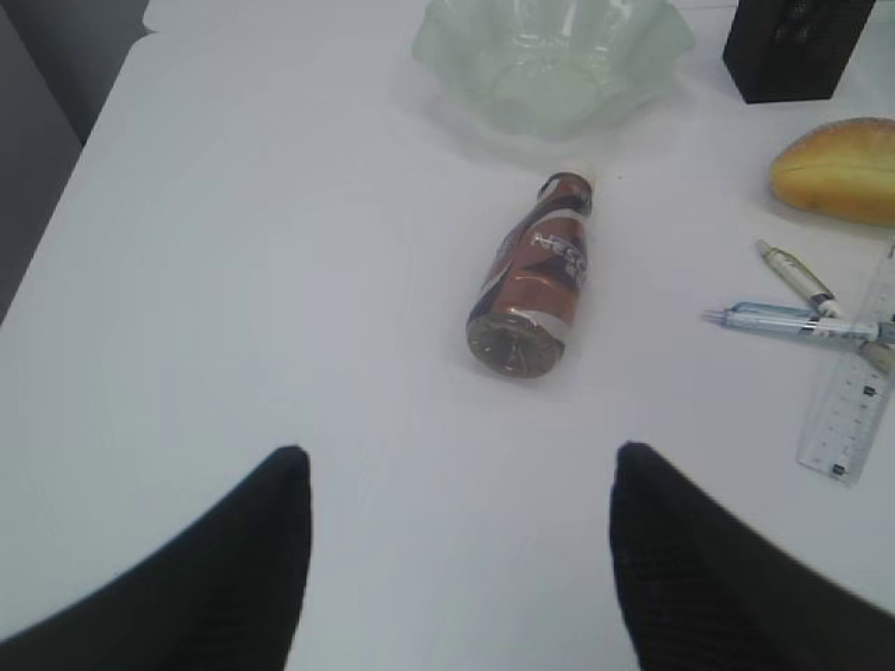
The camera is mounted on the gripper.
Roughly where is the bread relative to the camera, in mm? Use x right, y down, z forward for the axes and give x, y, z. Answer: (253, -90, 453)
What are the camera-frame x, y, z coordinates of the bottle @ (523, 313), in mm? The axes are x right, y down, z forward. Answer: (40, 1, 369)
